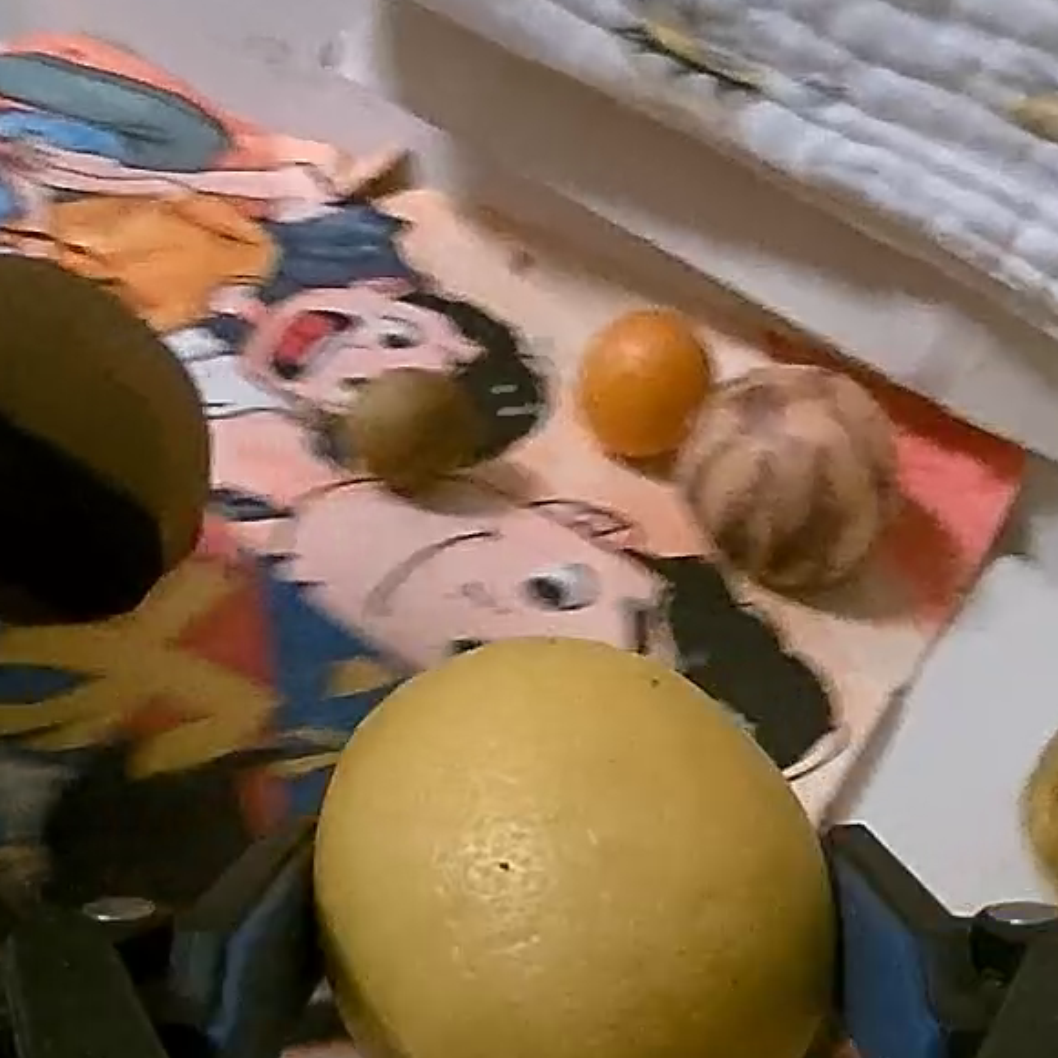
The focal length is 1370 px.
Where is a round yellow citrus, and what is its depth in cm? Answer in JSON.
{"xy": [573, 894], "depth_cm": 11.2}
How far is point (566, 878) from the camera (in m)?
0.113
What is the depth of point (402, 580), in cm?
28.0
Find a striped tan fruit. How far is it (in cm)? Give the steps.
Pixel: (787, 466)
Opposite edges: (734, 567), (848, 377)
Size in the image = √((848 − 734)² + (567 − 377)²) = 222 px
True size ≈ 4.9 cm
Distance from the camera = focal length × true size ÷ size in the image = 1370 × 4.9 ÷ 222 = 30.2 cm
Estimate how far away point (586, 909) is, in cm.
11.2
